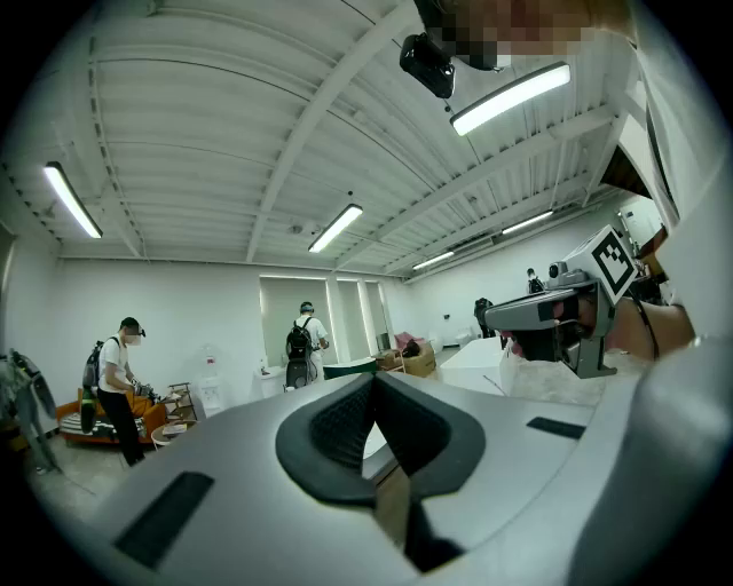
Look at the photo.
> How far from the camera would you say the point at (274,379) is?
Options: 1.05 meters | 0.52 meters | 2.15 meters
2.15 meters
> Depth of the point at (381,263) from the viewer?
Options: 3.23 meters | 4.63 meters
4.63 meters
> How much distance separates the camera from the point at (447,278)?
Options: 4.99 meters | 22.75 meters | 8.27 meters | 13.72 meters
4.99 meters
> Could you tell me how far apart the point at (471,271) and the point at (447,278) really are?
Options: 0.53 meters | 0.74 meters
0.74 meters
